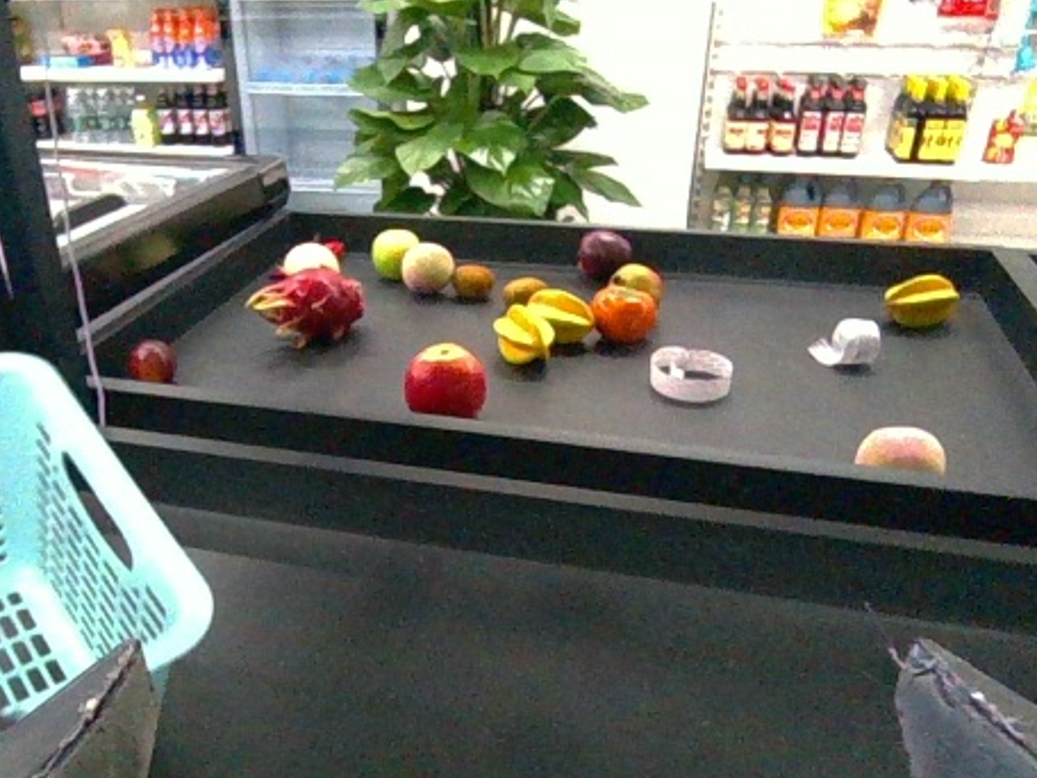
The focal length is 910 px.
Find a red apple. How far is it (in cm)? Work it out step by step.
Location: (446, 381)
Opposite edges: (406, 374), (488, 383)
Span in pixels = √((488 - 406)² + (383 - 374)²) = 82 px
Actual span ≈ 9.3 cm
Depth = focal length × actual span / span in pixels = 910 × 9.3 / 82 = 103.2 cm
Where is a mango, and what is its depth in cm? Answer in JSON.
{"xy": [924, 301], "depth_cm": 122.2}
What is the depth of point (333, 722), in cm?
65.0
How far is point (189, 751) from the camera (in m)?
0.636
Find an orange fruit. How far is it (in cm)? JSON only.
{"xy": [621, 315], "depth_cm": 120.5}
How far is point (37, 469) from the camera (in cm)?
63.0
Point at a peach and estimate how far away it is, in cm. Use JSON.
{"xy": [899, 453], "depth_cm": 88.3}
